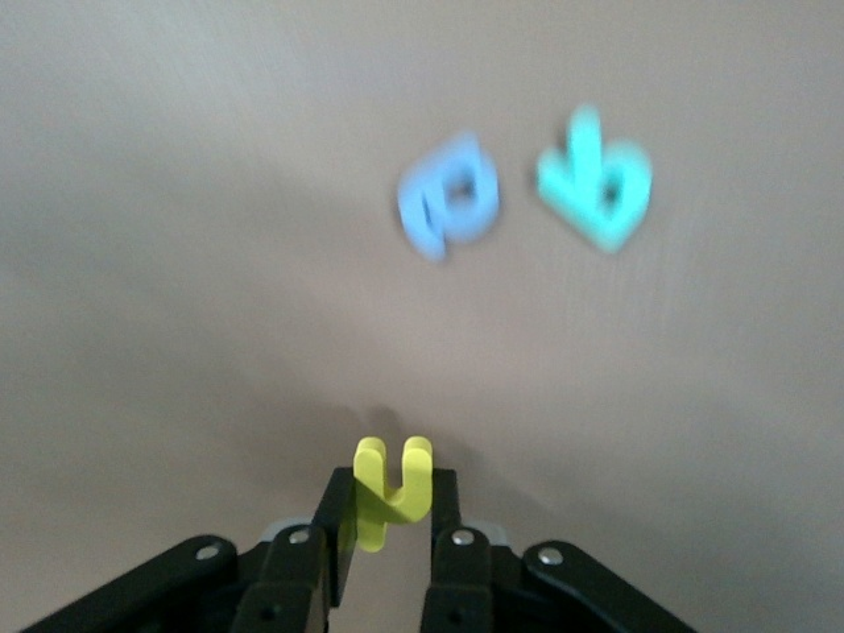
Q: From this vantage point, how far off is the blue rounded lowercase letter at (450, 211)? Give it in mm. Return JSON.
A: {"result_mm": 168}
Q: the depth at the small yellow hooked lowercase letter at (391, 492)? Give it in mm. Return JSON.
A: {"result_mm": 156}
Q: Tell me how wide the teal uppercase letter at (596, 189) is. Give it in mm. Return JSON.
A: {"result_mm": 34}
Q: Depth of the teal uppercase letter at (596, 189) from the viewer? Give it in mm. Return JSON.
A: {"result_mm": 165}
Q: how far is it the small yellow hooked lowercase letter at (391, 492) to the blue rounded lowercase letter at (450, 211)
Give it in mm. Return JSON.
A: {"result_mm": 91}
